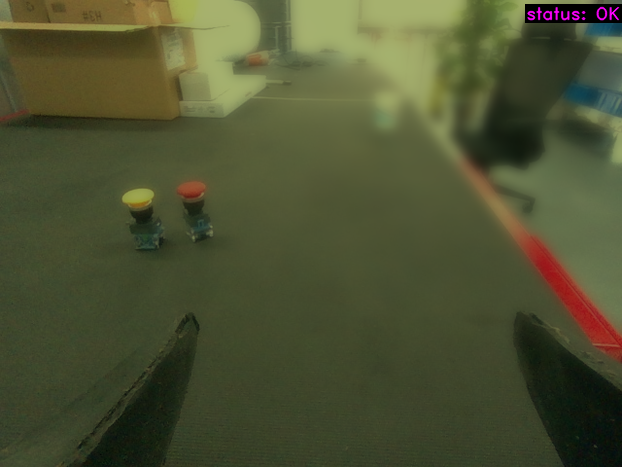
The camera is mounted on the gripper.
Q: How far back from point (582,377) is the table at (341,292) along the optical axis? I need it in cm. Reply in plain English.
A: 38.8 cm farther.
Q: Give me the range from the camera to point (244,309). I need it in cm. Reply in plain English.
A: Roughly 43.7 cm from the viewpoint.
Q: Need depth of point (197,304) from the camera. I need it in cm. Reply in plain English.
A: 44.5 cm from the camera.
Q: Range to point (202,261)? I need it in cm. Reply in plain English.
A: 51.8 cm or so.
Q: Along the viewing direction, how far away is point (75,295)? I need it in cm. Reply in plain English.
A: Roughly 45.8 cm from the viewpoint.
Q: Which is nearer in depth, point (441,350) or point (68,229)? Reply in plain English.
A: Point (441,350), I think.
